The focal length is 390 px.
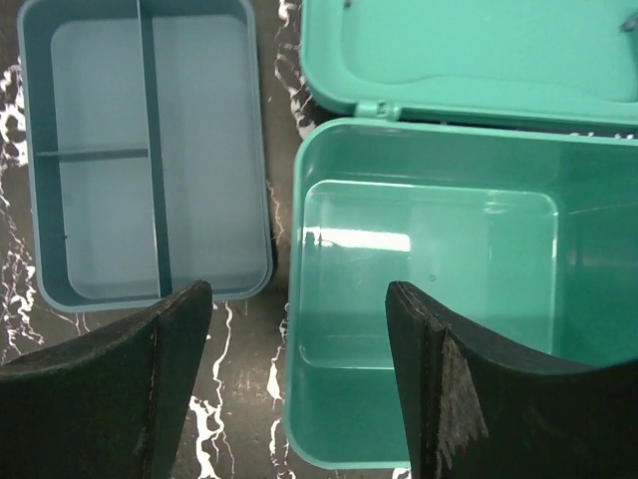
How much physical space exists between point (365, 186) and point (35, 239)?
0.769ft

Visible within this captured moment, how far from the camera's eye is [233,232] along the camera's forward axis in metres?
0.294

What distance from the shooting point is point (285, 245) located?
297mm

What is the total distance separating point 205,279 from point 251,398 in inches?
3.76

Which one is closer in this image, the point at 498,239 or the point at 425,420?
the point at 425,420

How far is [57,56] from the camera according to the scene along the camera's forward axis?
285 mm

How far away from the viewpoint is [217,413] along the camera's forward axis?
29.3 cm

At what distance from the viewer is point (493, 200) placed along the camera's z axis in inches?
12.11

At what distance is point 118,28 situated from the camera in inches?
11.30

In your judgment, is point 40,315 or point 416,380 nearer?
point 416,380

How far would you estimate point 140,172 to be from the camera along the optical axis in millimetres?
290

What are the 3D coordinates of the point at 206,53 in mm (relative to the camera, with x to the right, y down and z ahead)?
(-85, -142, 292)

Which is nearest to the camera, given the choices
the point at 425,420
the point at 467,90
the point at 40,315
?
the point at 425,420

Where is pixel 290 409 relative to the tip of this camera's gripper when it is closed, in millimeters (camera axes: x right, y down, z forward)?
(-5, 58, 27)

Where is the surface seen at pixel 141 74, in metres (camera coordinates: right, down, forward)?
(-0.133, -0.125, 0.289)

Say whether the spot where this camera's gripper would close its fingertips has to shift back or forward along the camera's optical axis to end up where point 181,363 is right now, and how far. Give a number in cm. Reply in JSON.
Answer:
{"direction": "back", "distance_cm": 3.7}

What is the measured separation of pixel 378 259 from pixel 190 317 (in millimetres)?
200

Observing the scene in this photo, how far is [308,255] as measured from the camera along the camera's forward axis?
0.977ft

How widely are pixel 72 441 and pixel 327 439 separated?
0.153 metres

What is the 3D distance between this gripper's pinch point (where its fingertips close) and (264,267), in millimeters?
149

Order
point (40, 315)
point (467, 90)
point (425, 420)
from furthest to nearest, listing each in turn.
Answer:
point (40, 315) > point (467, 90) > point (425, 420)

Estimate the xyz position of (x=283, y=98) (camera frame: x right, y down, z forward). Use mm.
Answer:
(-27, -110, 297)

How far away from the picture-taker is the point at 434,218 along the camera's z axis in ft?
1.000

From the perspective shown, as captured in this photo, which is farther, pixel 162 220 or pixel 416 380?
pixel 162 220

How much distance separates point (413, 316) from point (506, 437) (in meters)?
0.049

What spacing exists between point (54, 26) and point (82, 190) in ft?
0.389

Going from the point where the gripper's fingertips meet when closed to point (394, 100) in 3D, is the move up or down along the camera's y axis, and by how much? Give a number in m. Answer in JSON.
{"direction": "up", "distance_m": 0.082}
